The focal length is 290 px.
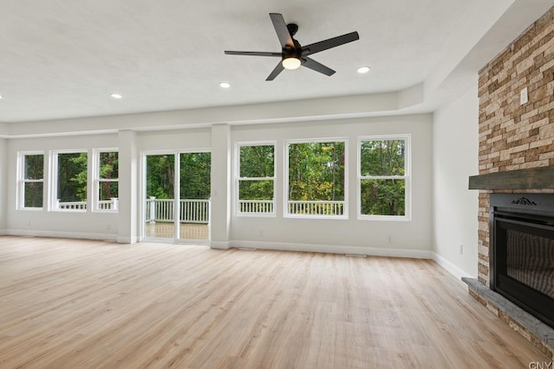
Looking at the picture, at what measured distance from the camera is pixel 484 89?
10.5 feet

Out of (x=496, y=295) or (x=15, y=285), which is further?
(x=15, y=285)

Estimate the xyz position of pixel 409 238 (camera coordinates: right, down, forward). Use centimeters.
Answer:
(237, 96, 514)

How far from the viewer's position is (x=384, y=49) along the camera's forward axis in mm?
3371

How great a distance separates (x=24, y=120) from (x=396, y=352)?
882 centimetres

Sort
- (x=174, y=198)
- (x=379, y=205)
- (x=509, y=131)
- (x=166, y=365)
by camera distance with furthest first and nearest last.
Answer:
(x=174, y=198) → (x=379, y=205) → (x=509, y=131) → (x=166, y=365)

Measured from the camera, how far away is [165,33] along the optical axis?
301 cm

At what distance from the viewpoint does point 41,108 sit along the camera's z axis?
19.2ft

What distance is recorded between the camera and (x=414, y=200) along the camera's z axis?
16.8ft

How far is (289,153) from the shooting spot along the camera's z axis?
19.2ft

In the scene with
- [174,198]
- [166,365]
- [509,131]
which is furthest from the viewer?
[174,198]

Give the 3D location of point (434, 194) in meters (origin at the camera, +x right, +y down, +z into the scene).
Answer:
(2.71, 0.17, 4.95)

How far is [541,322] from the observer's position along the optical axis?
2.21 metres

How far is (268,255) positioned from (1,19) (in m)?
4.55

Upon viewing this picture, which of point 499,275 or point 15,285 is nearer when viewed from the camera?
point 499,275

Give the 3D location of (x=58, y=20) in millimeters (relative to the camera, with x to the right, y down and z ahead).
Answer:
(-2083, -1563, 2766)

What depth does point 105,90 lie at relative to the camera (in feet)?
15.7

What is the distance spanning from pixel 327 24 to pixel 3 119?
26.1ft

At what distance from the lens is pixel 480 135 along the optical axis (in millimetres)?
3269

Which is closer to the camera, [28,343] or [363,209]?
[28,343]

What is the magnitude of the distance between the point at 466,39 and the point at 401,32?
0.61 m

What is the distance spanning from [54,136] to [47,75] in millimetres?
3829

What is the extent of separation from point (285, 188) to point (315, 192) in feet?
2.01
